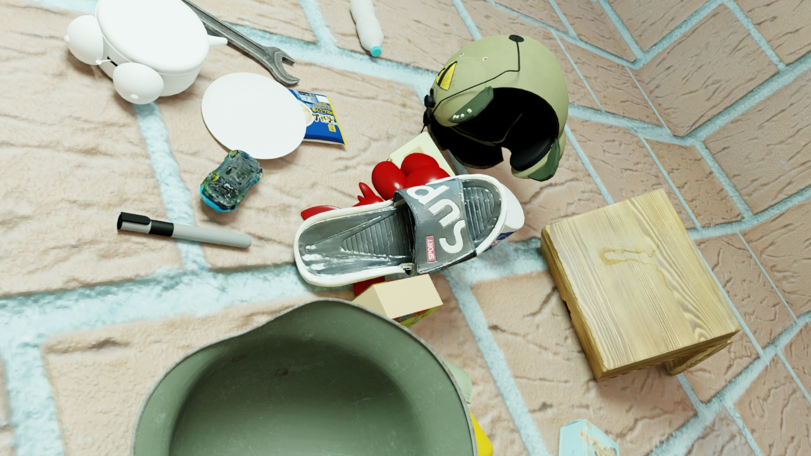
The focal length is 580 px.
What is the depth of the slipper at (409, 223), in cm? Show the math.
Opposite edges: (296, 262), (519, 203)
True span across the line of sight ~ 27.0 cm
Apparent span = sqrt((519 - 296)**2 + (262 - 203)**2) = 231 px
Depth = focal length * true span / apparent span = 580 * 27.0 / 231 = 67.8 cm
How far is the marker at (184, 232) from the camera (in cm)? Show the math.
Opposite edges: (118, 220), (252, 242)
True span across the line of sight ~ 14.4 cm
Apparent span = sqrt((252 - 118)**2 + (242 - 220)**2) = 136 px
Depth = focal length * true span / apparent span = 580 * 14.4 / 136 = 61.4 cm
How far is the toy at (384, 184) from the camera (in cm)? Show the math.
Opposite edges: (432, 157), (356, 296)
True span across the line of sight ~ 21.0 cm
Apparent span = sqrt((432 - 356)**2 + (296 - 157)**2) = 158 px
Depth = focal length * true span / apparent span = 580 * 21.0 / 158 = 77.1 cm
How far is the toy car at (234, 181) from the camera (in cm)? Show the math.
Opposite edges: (252, 156), (210, 207)
True span across the line of sight ~ 7.7 cm
Apparent span = sqrt((252 - 210)**2 + (207 - 156)**2) = 66 px
Depth = focal length * true span / apparent span = 580 * 7.7 / 66 = 67.7 cm
